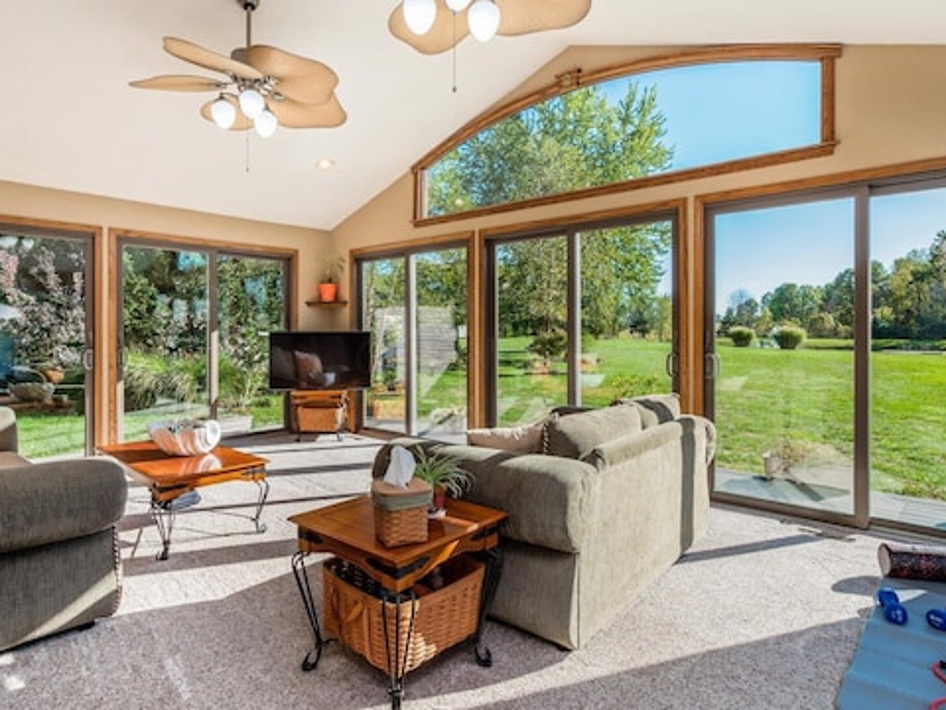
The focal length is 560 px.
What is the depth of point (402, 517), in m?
1.80
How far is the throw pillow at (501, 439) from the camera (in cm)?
250.4
